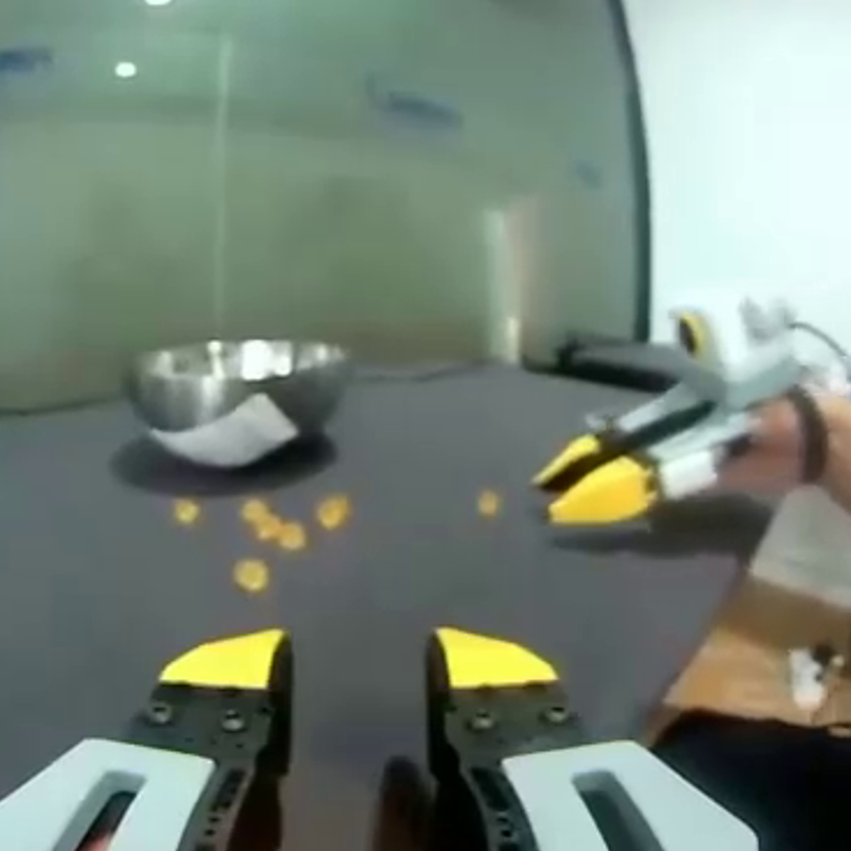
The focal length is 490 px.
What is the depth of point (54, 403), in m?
0.621
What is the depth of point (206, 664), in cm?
8.7
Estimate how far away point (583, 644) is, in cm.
18.1
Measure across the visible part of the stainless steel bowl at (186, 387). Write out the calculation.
Real size ≈ 16.6 cm
Edges: (128, 382), (343, 390)
Size in pixels = √((343 - 128)² + (390 - 382)²) = 215 px
